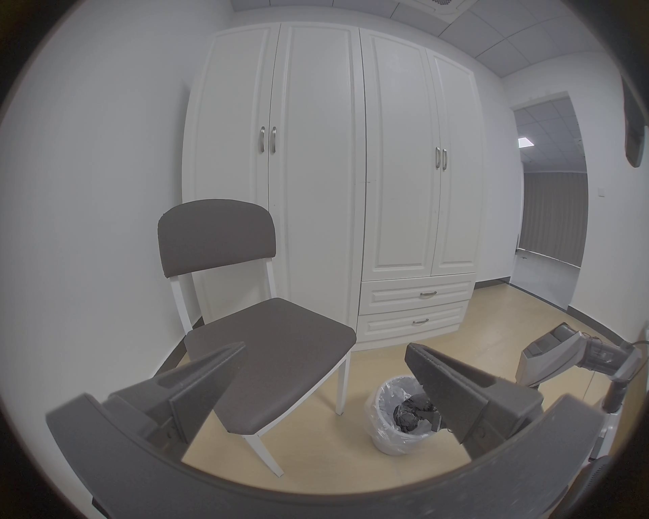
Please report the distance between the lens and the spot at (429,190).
roughly 72.8cm
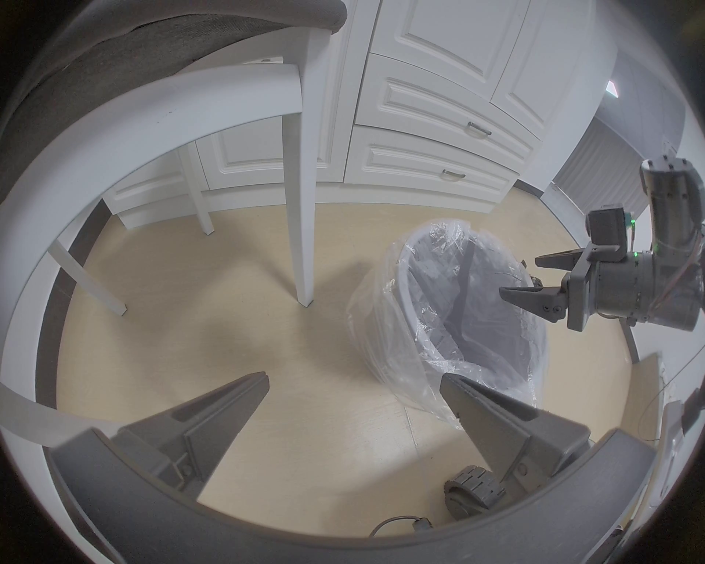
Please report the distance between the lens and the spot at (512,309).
roughly 21.4cm
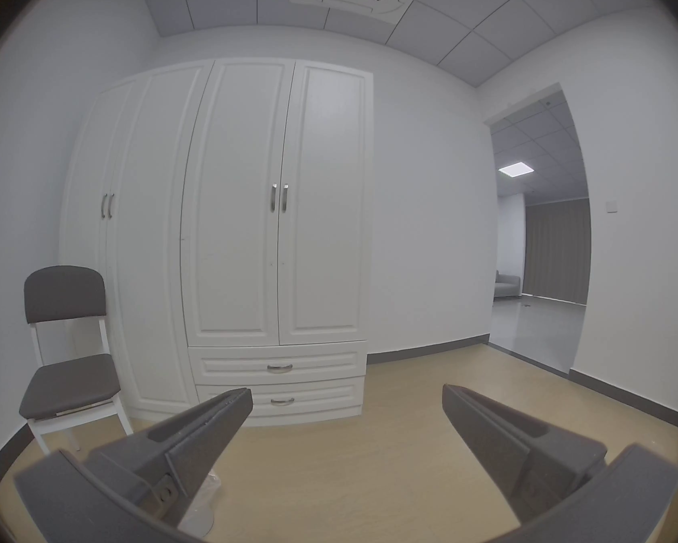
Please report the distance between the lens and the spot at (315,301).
roughly 86.4cm
